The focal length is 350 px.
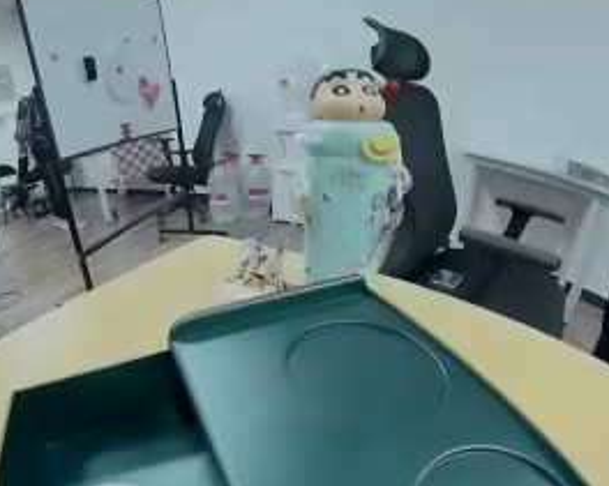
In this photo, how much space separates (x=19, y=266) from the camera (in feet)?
6.84

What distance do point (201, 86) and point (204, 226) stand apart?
130.5 cm

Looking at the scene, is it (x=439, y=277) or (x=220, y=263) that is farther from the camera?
(x=439, y=277)

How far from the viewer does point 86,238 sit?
2.50 meters

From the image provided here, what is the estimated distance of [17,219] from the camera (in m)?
3.33

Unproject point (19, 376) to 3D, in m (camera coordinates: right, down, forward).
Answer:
(-0.255, 0.109, 0.227)

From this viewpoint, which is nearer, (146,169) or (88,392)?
(88,392)

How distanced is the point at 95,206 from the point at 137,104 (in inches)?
80.71

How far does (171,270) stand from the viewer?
0.45 meters

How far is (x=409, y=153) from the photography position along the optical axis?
3.383 feet

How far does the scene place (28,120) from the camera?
240.9 cm

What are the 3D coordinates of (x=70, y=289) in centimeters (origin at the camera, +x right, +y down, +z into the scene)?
(-136.9, 20.0, 177.1)

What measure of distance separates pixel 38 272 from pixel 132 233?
831 millimetres

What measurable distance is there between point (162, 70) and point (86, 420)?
2.17m

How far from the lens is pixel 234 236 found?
258.8cm

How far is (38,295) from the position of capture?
65.93 inches

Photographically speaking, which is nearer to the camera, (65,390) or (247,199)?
(65,390)

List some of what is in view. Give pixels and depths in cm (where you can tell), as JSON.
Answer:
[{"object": "whiteboard", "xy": [93, 86], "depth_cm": 137.3}, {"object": "dark green box", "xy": [47, 424], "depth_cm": 16.6}, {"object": "cartoon-figure bottle", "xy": [349, 169]}]
